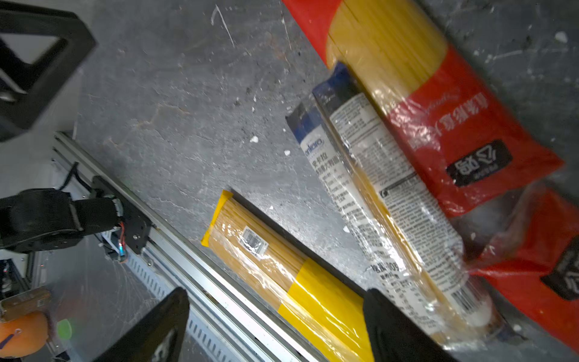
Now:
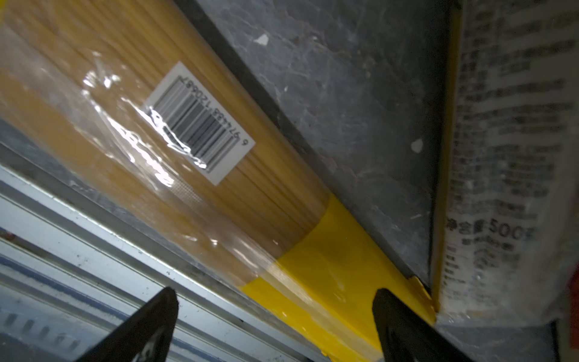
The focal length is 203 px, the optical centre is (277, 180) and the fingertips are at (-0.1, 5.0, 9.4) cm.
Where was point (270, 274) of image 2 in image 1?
[285, 300]
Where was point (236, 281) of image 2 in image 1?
[275, 307]
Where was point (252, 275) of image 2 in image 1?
[280, 302]
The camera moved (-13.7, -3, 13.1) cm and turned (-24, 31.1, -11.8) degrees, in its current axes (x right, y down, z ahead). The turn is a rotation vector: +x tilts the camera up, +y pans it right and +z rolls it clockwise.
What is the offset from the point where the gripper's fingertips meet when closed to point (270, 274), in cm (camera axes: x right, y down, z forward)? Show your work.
Match in image 1: (285, 300)
Lens distortion: small
Without the rotation = (285, 300) rotated by (24, -31.1, 11.8) degrees = (154, 199)
Shift in x = 154 - 270 = -116 px
Pixels from centre = 154 - 277 = -123 px
Depth = (focal length * move right - pixels from centre * move ahead) / shift = (203 * (-13.7) - (-123) * 13.1) / (-116) = (-2781.1 - (-1611.3)) / (-116) = -1169.8 / (-116) = 10.1 cm
Right of the camera ~ -0.3 cm
Down from the camera ~ 4.3 cm
From the fingertips = (right, down, depth) - fingertips = (-0.3, 4.3, 10.1) - (-0.1, 5.0, 9.4) = (-0.2, -0.7, 0.7) cm
Is that point where the fingertips would close? maybe
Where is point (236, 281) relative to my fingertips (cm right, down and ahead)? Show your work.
Match in image 1: (275, 307)
Lens distortion: small
Without the rotation = (275, 307) rotated by (24, -31.1, 11.8) degrees = (142, 205)
Shift in x = 142 - 236 = -94 px
Pixels from centre = 142 - 277 = -135 px
Depth = (focal length * move right - pixels from centre * move ahead) / shift = (203 * (-13.7) - (-135) * 13.1) / (-94) = (-2781.1 - (-1768.5)) / (-94) = -1012.6 / (-94) = 10.8 cm
Right of the camera ~ -2.1 cm
Down from the camera ~ 4.9 cm
From the fingertips = (right, down, depth) - fingertips = (-2.1, 4.9, 10.8) - (-0.1, 5.0, 9.4) = (-2.0, -0.1, 1.4) cm
Is that point where the fingertips would close? maybe
